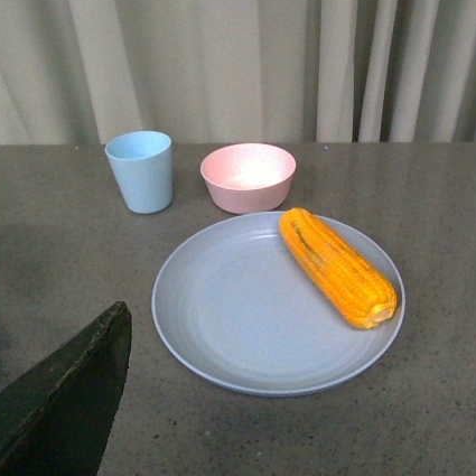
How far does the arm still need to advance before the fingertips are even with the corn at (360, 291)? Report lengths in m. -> The corn at (360, 291) is 0.216 m ahead.
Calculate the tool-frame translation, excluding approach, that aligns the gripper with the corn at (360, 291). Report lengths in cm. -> Shift 6.1 cm right and 17.6 cm down.
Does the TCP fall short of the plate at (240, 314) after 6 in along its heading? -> yes
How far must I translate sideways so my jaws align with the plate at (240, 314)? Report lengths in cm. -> Approximately 4.2 cm left.
